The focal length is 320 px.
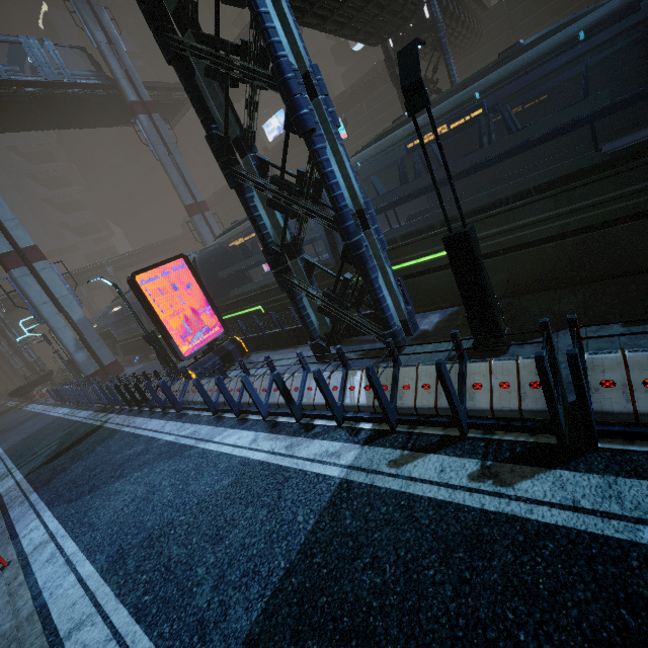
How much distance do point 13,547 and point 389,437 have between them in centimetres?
935

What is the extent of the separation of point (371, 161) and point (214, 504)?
34.2m

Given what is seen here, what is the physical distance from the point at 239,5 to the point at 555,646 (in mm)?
14528

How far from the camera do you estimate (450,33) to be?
19.3 meters

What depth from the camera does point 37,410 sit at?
2589 centimetres

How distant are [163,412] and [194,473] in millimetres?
5641

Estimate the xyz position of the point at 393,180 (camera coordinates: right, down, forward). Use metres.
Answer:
(6.96, -14.37, 32.50)

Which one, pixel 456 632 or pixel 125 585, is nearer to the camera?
pixel 456 632

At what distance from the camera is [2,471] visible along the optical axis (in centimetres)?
1416

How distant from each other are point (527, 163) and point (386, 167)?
22008 mm

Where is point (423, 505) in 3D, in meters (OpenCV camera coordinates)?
(1.27, 2.32, 4.13)

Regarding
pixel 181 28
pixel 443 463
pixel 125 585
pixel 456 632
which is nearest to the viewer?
pixel 456 632

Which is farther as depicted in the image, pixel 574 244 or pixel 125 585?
pixel 574 244

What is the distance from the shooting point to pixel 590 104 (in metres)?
6.23

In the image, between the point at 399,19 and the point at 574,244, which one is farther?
the point at 399,19

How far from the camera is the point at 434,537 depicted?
372 centimetres

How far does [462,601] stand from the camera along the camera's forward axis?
307 cm

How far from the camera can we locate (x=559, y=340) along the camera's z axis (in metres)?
5.92

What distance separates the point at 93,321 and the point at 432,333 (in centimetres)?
3229

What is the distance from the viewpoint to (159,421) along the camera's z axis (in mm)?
11242

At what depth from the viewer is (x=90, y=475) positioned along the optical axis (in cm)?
960

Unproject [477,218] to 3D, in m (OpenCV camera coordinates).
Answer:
(3.77, -2.60, 7.96)

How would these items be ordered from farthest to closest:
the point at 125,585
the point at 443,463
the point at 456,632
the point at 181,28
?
the point at 181,28 → the point at 125,585 → the point at 443,463 → the point at 456,632
